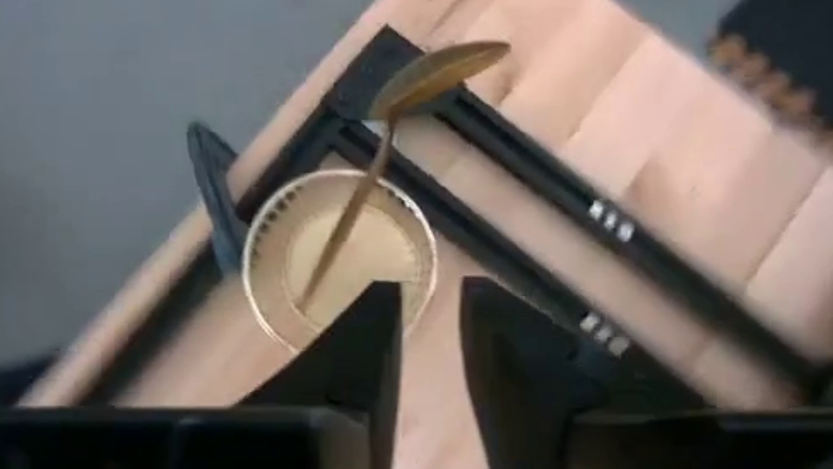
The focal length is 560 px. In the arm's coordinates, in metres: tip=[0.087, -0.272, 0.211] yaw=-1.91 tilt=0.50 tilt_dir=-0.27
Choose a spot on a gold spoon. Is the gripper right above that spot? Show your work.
Gold spoon: at (443, 67)
Where the gripper would land: (415, 280)
Offset right in the image ~ 0.006 m
Offset up in the image ~ 0.069 m
Image right, in the arm's axes = (cos(yaw), sin(yaw)) = (cos(-1.91), sin(-1.91)) = (-0.333, -0.943)
Image up, in the arm's axes = (-sin(yaw), cos(yaw)) = (0.943, -0.333)
Move = offset right * image right + offset up * image up = 0.006 * (-0.333, -0.943) + 0.069 * (0.943, -0.333) = (0.063, -0.029) m
Goal = tip + move = (0.087, -0.272) + (0.063, -0.029) = (0.150, -0.301) m
Distance to move = sqrt(0.063**2 + (-0.029)**2) = 0.069 m
Lined up (within 0.02 m)? 0.069 >= 0.02, so no
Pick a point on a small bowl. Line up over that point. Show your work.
Small bowl: at (385, 254)
Where the gripper would land: (415, 280)
Offset right in the image ~ -0.018 m
Offset up in the image ~ 0.016 m
Image right, in the arm's axes = (cos(yaw), sin(yaw)) = (cos(-1.91), sin(-1.91)) = (-0.333, -0.943)
Image up, in the arm's axes = (-sin(yaw), cos(yaw)) = (0.943, -0.333)
Move = offset right * image right + offset up * image up = -0.018 * (-0.333, -0.943) + 0.016 * (0.943, -0.333) = (0.021, 0.012) m
Goal = tip + move = (0.087, -0.272) + (0.021, 0.012) = (0.108, -0.260) m
Distance to move = sqrt(0.021**2 + 0.012**2) = 0.024 m
Already lined up (within 0.02 m)? 0.024 >= 0.02, so no
